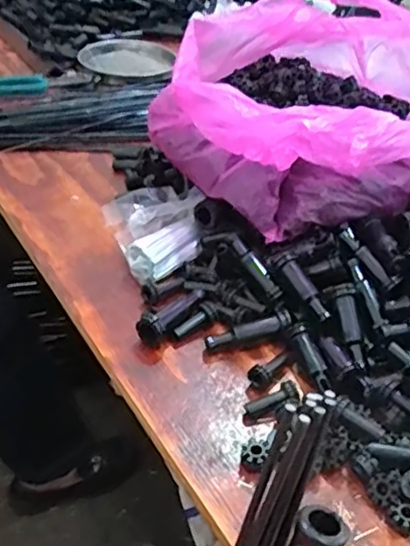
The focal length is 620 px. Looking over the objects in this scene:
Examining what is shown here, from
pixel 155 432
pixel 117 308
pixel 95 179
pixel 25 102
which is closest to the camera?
pixel 155 432

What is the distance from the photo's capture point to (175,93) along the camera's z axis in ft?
1.783

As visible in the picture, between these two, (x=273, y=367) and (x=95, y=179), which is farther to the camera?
(x=95, y=179)

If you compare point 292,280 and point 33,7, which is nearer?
point 292,280

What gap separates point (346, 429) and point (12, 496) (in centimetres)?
94.5

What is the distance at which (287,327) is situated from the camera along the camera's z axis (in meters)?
0.467

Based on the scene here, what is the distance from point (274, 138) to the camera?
1.501 feet

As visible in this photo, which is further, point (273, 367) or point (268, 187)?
point (268, 187)

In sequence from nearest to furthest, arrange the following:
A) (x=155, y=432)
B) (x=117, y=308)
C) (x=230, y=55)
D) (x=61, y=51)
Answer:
(x=155, y=432), (x=117, y=308), (x=230, y=55), (x=61, y=51)

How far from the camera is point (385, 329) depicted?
45.8 cm

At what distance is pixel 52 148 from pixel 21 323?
29.4 cm

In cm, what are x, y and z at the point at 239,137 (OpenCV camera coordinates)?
(2.7, -10.4, 49.2)

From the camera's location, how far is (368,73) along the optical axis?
2.064 ft

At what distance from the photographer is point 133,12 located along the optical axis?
3.295 ft

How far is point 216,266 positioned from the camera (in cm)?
53.2

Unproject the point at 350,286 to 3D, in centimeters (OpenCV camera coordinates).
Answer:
(11.2, 1.0, 47.1)

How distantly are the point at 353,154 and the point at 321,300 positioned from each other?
0.112 metres

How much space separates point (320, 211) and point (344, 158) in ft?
0.193

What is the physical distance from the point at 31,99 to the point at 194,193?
1.102ft

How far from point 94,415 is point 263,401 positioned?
3.455 feet

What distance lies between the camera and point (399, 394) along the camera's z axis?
0.409 metres

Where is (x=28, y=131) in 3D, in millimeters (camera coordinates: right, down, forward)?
(-198, -157, 735)

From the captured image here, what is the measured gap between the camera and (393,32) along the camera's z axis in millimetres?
605
